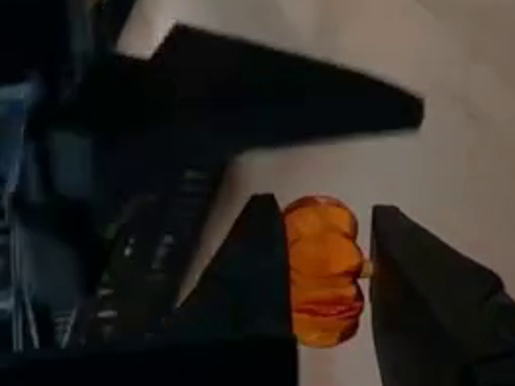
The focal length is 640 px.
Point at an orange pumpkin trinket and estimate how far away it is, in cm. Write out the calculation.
Pixel: (322, 271)
Edges: (320, 197), (333, 345)
Size in pixels = sqrt((333 - 320)^2 + (345 - 197)^2) = 149 px
True size: about 2.5 cm
Depth = focal length * true size / size in pixels = 640 * 2.5 / 149 = 10.7 cm
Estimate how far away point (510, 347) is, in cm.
6.3
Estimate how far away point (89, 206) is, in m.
0.154
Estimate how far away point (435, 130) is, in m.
0.204
